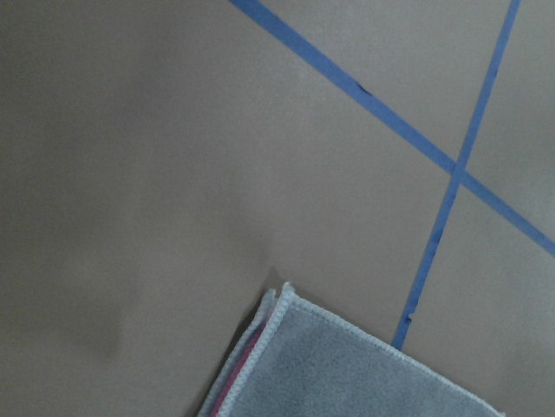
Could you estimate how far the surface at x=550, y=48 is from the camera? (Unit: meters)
0.325

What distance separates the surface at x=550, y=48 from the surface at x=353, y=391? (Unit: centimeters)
30.9

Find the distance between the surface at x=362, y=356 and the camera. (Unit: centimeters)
23.8

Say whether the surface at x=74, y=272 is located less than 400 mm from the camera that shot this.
Yes

